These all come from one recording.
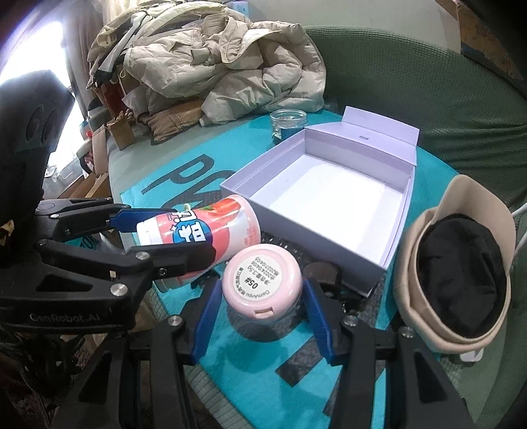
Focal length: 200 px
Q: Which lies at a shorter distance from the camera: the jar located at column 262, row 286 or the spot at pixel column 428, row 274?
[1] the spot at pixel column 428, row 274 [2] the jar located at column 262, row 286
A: [2]
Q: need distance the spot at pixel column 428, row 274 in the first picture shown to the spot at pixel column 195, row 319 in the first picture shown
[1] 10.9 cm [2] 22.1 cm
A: [2]
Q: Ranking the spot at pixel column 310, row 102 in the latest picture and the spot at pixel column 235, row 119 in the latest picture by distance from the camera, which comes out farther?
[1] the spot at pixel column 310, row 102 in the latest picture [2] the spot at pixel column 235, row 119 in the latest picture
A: [2]
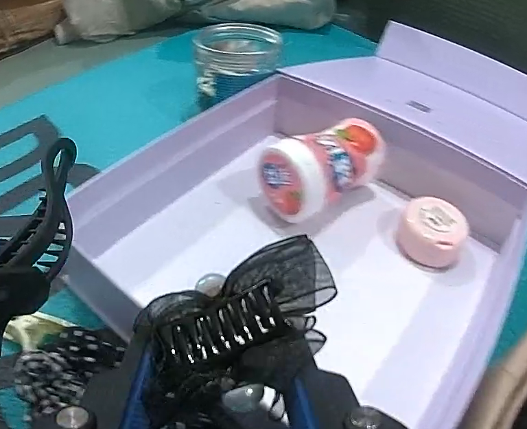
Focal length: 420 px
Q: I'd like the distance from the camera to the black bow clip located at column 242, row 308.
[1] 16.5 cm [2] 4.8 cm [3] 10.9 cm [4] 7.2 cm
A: [3]
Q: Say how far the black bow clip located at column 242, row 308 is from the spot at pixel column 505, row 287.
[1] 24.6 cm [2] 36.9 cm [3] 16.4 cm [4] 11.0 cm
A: [3]
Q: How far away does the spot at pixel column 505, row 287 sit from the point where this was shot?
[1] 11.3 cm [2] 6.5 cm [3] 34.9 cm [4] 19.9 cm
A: [4]
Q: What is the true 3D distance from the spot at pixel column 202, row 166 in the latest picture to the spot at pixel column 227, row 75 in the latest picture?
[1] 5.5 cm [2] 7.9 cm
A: [2]
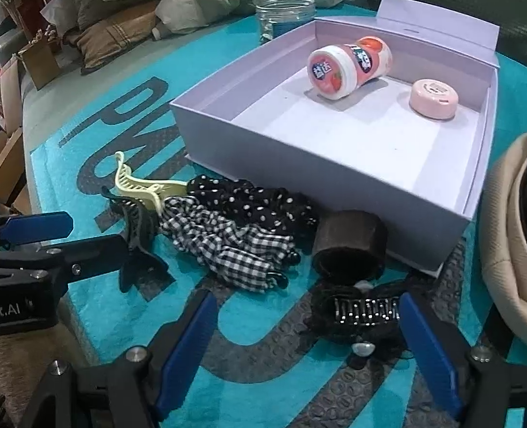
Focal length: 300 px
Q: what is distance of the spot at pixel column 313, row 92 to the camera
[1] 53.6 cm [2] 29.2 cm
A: [2]
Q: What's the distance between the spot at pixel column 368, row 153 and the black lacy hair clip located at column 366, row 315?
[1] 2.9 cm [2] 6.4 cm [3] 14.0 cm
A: [3]
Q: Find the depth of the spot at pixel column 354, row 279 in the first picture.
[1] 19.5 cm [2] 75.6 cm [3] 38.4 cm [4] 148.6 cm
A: [1]
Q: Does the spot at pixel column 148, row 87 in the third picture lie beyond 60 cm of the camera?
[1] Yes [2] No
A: [2]
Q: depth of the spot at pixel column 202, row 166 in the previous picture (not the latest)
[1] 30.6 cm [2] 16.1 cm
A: [1]
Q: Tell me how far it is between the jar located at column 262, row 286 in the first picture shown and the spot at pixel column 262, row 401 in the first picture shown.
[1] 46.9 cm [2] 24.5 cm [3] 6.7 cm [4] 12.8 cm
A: [4]
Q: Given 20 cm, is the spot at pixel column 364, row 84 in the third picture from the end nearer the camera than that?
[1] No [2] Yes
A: [1]
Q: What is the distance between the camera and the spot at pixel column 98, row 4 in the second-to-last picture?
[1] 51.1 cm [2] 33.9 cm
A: [1]
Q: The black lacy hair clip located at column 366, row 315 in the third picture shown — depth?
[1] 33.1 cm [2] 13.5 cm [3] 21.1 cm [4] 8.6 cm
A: [2]
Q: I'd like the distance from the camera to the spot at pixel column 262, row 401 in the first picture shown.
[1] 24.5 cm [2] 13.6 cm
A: [2]
